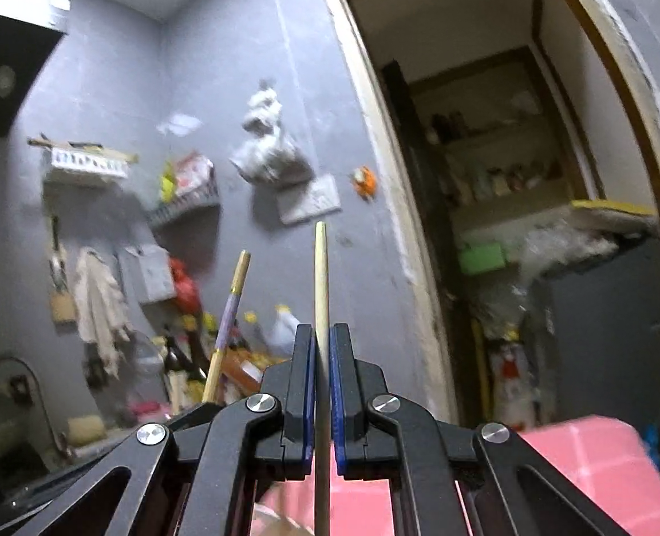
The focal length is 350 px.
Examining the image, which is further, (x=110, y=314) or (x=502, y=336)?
(x=502, y=336)

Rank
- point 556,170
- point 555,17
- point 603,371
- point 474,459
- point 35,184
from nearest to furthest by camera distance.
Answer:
point 474,459, point 35,184, point 603,371, point 555,17, point 556,170

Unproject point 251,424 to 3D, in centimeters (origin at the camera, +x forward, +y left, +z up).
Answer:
(7.2, 1.7, -3.5)

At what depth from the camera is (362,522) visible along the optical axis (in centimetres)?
32.4

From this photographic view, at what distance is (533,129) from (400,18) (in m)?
1.00

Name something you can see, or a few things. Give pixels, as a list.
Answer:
- plain wooden chopstick (320, 273)

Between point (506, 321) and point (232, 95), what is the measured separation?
5.824 ft

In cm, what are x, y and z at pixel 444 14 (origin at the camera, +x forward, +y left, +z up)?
(136.0, -59.4, 125.5)

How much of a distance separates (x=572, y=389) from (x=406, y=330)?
691 mm

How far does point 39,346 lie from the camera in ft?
2.11

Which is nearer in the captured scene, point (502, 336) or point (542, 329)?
point (542, 329)

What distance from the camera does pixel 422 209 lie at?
0.91m

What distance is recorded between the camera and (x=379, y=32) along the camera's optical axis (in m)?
1.47

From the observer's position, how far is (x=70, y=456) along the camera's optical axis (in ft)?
1.68

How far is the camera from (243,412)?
0.249 feet

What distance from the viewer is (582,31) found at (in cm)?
86.4

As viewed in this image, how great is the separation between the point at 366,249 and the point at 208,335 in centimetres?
55.4

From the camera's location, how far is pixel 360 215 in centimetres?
84.7
